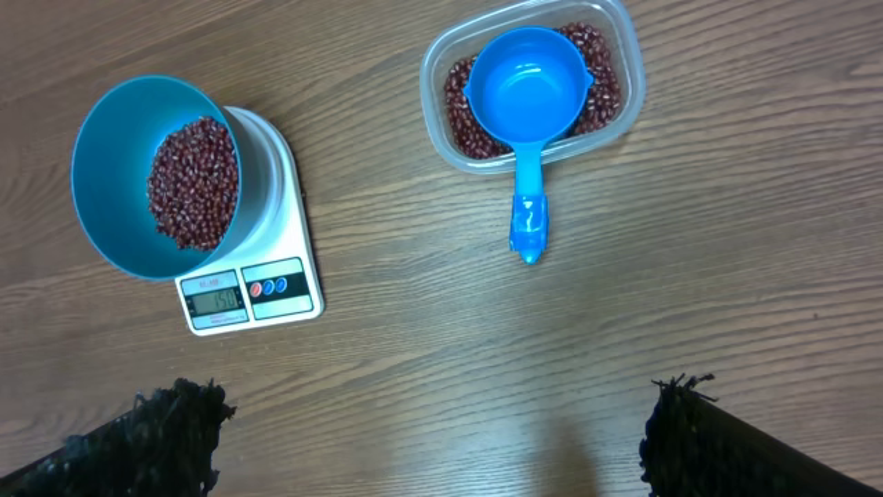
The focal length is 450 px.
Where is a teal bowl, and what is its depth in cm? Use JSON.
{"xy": [155, 104], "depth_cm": 39.6}
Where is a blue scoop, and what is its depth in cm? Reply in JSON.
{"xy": [531, 80], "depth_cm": 36.9}
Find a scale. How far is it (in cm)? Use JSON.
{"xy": [253, 290], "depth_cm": 44.5}
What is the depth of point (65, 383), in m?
0.523
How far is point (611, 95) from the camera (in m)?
0.343
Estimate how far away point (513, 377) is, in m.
0.413
